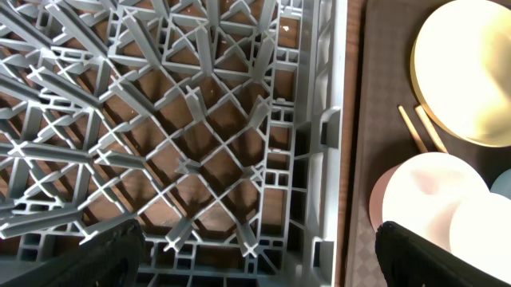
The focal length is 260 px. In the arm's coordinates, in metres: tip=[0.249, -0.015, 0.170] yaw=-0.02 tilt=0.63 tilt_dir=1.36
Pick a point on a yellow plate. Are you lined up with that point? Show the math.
Yellow plate: pixel (460, 63)
Where the gripper would land, going straight down: (232, 203)
Offset right in the picture ≈ 0.278 m
Offset up in the picture ≈ 0.173 m
Picture right, in the arm's axes = (cos(yaw), sin(yaw)) = (cos(-0.02), sin(-0.02)) = (1.000, -0.020)
Picture up, in the arm's axes = (-sin(yaw), cos(yaw)) = (0.020, 1.000)
Move = offset right × picture right + offset up × picture up = 0.278 × (1.000, -0.020) + 0.173 × (0.020, 1.000) = (0.281, 0.167) m
Goal = tip + move = (0.249, -0.015) + (0.281, 0.167) = (0.530, 0.152) m
Distance to move = √(0.281² + 0.167²) = 0.327 m
Lined up (within 0.02 m)? 0.327 ≥ 0.02, so no
